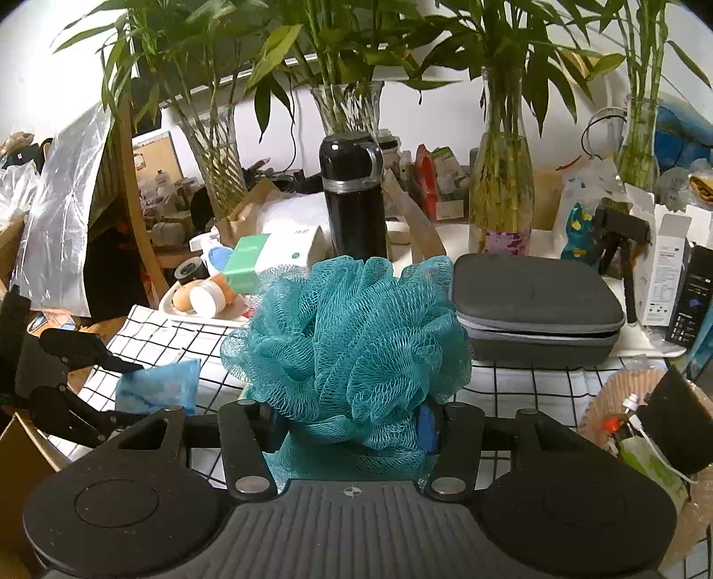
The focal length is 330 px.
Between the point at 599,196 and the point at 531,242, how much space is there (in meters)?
0.174

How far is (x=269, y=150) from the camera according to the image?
1.017 meters

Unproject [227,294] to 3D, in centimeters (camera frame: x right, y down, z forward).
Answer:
(-18.8, -2.4, 47.8)

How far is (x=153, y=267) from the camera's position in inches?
30.06

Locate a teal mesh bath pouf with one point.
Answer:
(352,348)

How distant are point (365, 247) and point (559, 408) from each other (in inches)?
11.01

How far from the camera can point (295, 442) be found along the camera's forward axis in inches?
4.22

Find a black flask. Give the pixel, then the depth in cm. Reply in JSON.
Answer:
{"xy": [354, 196], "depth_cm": 32.6}

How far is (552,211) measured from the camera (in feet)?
1.811

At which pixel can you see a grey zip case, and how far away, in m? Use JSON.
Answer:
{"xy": [535, 307], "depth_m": 0.310}

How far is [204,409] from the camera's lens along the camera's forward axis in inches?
14.38

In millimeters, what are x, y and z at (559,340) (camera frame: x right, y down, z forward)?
(207, 30, 287)

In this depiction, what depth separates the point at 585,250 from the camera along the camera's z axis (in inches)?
16.09

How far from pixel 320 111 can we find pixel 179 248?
2.305 ft

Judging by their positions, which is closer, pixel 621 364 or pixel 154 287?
pixel 621 364

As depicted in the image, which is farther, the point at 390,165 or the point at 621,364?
the point at 390,165

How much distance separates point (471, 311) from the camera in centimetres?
32.4

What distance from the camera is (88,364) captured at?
279mm

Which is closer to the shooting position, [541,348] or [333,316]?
[333,316]

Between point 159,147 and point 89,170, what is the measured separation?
27.34 inches
